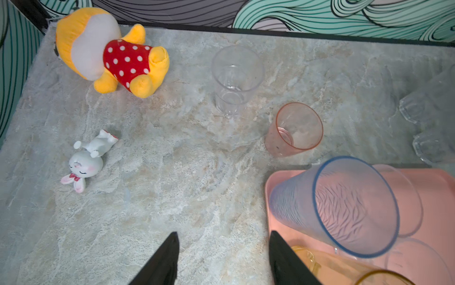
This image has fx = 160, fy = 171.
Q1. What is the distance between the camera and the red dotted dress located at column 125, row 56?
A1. approx. 10.6 in

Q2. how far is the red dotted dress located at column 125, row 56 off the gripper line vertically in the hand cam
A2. up: 3.7 in

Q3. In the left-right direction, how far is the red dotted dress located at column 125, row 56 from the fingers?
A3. left: 6.4 in

